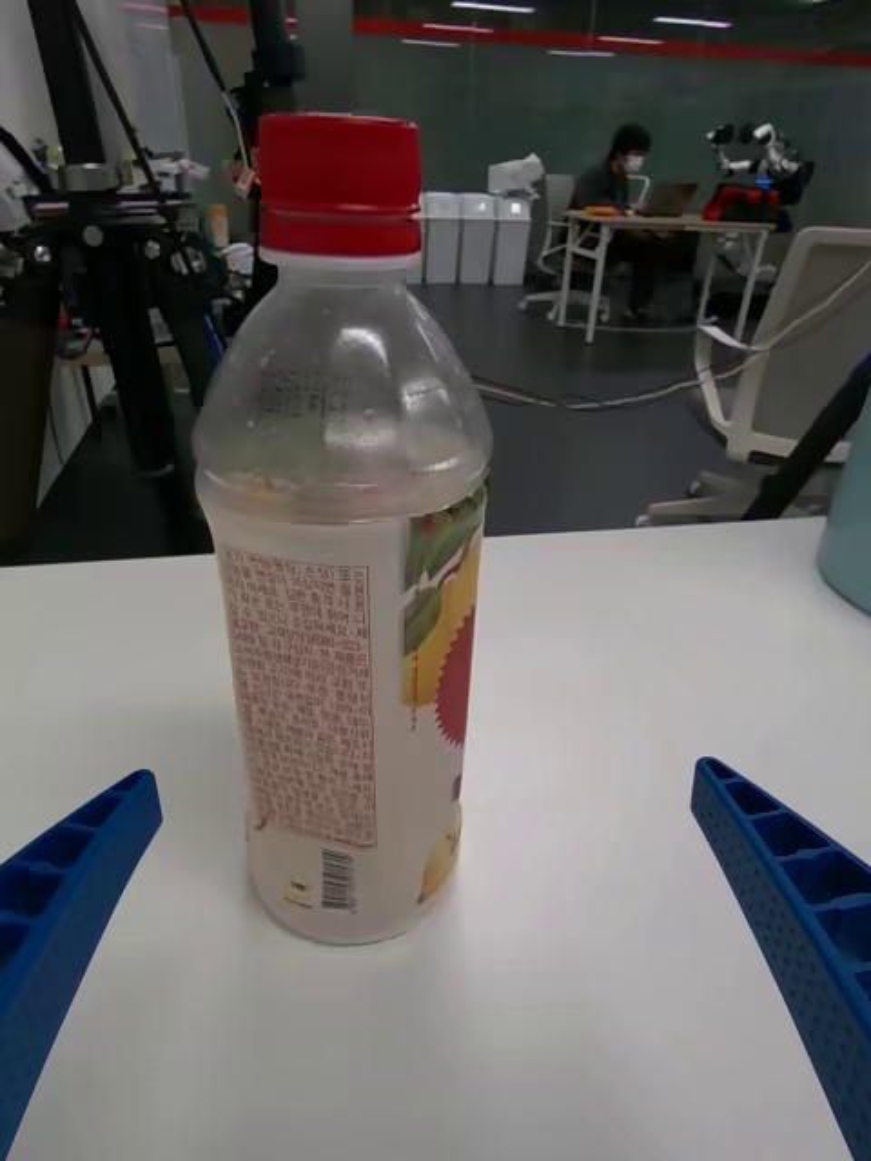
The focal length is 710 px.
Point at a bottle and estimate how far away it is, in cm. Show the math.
Pixel: (349, 545)
Edges: (207, 519), (481, 542)
Apparent span = √((481 − 207)² + (542 − 519)²) = 275 px
True span ≈ 6.0 cm
Distance = focal length × true span / apparent span = 710 × 6.0 / 275 = 15.5 cm
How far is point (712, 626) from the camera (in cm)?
36.2
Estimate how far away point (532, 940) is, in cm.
21.2
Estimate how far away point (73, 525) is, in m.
2.36
